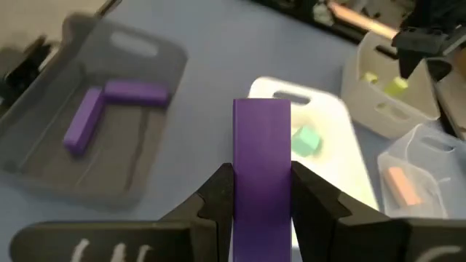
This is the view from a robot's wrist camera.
Compute the real length of the purple block at (x=78, y=135). I need it in metres. Round it.
0.08 m
What is the true 3D distance from the purple bar at (x=132, y=92) to the purple block at (x=78, y=135)? I need it in metres. Round it.
0.09 m
